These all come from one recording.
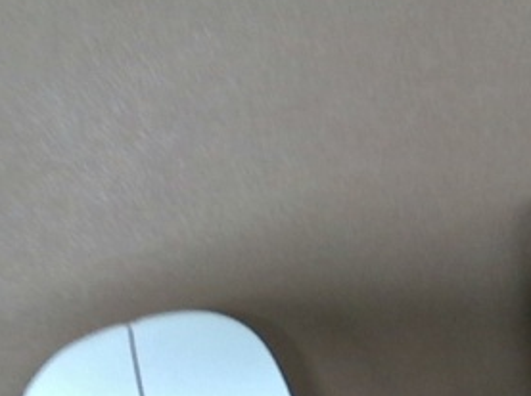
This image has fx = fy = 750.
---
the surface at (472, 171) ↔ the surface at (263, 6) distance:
5.7 cm
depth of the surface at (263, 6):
16.1 cm
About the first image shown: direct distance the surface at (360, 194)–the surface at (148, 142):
4.7 cm
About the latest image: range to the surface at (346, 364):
15.8 cm
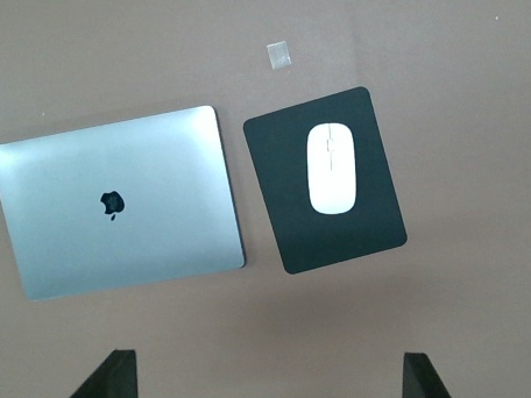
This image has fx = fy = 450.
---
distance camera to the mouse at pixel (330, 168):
56.0 cm
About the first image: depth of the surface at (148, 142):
15.9 cm
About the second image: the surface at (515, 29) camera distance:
51.0 cm
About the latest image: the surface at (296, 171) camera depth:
56.8 cm
